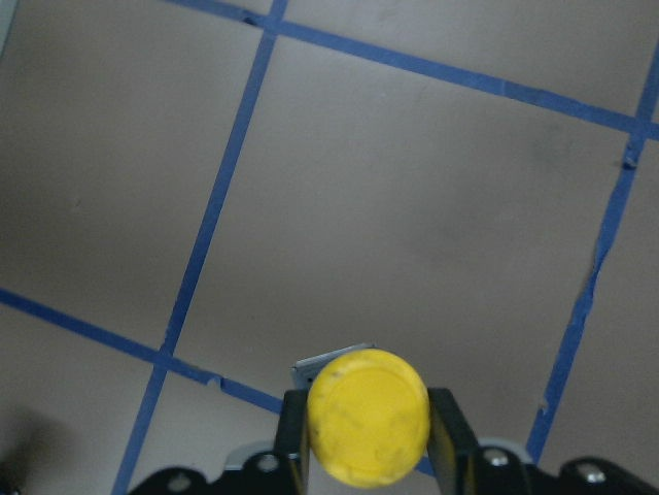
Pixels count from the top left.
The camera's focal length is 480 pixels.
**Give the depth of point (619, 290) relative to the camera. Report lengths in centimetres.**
around 28.8 cm

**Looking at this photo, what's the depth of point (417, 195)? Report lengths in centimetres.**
around 30.5 cm

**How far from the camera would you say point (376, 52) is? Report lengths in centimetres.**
around 31.2 cm

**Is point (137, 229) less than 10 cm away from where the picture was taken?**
nope

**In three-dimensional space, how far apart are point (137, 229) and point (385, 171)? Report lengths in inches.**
around 6.8 in

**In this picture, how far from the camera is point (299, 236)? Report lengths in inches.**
around 12.4 in

